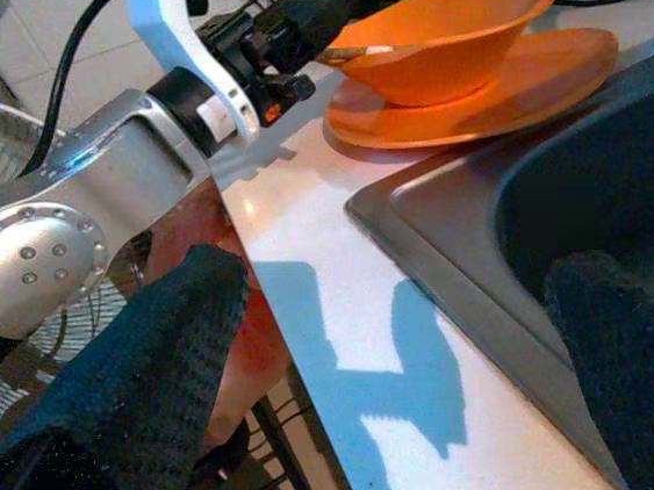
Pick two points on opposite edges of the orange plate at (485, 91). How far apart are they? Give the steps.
Actual span ≈ 20.1 cm
Edge pixels: (332, 130), (614, 59)
Apparent span = √((614 − 332)² + (130 − 59)²) = 291 px
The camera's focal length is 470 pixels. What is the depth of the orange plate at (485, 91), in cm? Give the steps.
Depth = focal length × actual span ÷ apparent span = 470 × 20.1 ÷ 291 = 32.5 cm
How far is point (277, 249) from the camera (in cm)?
25.9
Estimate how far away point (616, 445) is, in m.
0.077
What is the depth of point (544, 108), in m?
0.292
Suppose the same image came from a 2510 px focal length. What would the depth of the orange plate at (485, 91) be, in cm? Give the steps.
Depth = focal length × actual span ÷ apparent span = 2510 × 20.1 ÷ 291 = 173.4 cm
